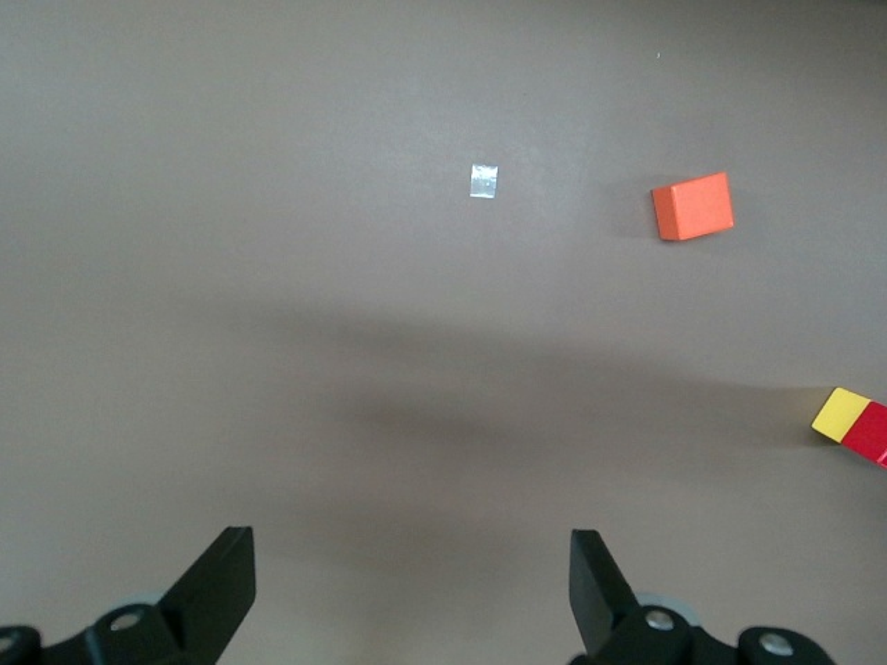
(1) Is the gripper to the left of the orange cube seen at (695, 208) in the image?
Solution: yes
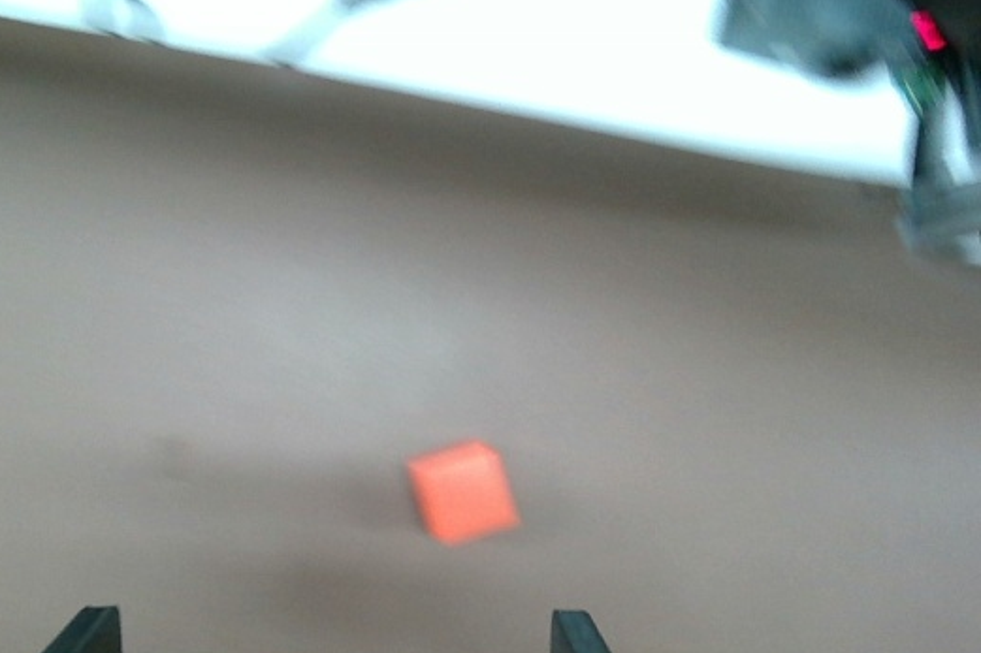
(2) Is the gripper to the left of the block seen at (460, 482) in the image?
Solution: yes
